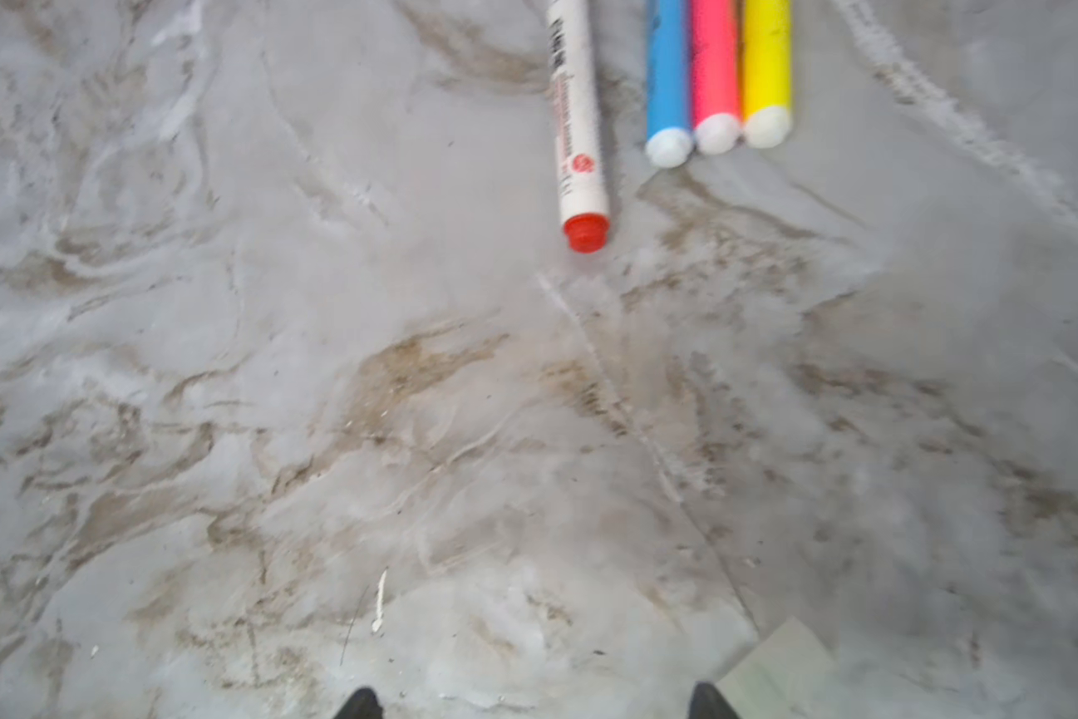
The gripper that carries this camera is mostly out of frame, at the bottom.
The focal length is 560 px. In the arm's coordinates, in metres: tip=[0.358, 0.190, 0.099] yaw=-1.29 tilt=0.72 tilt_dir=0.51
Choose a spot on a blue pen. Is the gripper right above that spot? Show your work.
Blue pen: at (671, 143)
Spot straight below the gripper: (582, 633)
Error right in the picture ~ 0.036 m
Error up in the picture ~ 0.146 m
Picture right, in the arm's axes = (cos(yaw), sin(yaw)) = (cos(-1.29), sin(-1.29)) = (0.277, -0.961)
Picture up, in the arm's axes = (-sin(yaw), cos(yaw)) = (0.961, 0.277)
Move = error right * picture right + error up * picture up = 0.036 * (0.277, -0.961) + 0.146 * (0.961, 0.277) = (0.150, 0.006) m
Goal = tip + move = (0.358, 0.190) + (0.150, 0.006) = (0.508, 0.196) m
Distance to move = sqrt(0.150**2 + 0.006**2) = 0.150 m
Lined up (within 0.02 m)? 0.150 >= 0.02, so no
